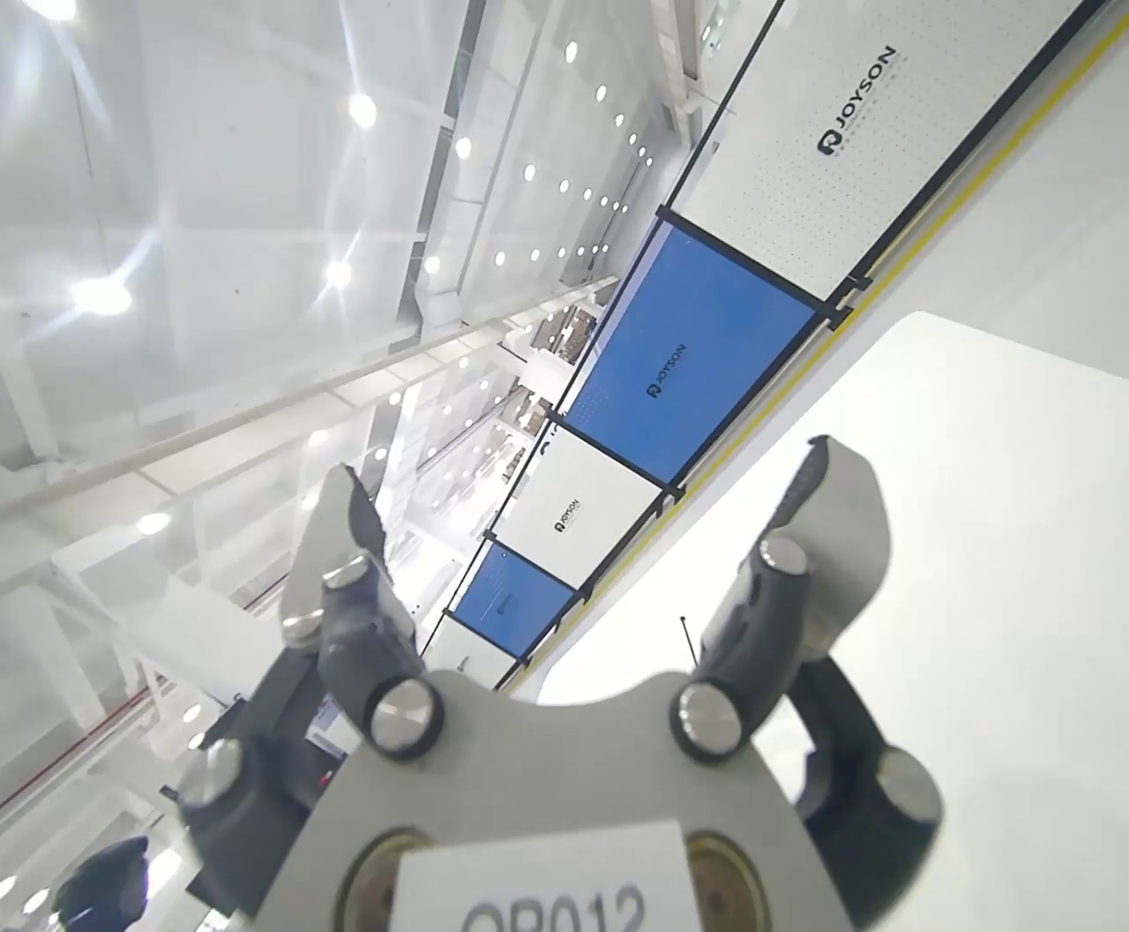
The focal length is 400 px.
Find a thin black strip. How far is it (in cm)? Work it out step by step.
Location: (668, 214)
Edge pixels: (658, 209), (831, 313)
Apparent size = sqrt((831 - 658)^2 + (313 - 209)^2) = 202 px
Physical size ≈ 103.6 cm
Depth = focal length * physical size / apparent size = 400 * 103.6 / 202 = 205.1 cm
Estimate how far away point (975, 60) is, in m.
1.486
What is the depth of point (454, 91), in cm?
623.8
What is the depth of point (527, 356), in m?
9.724
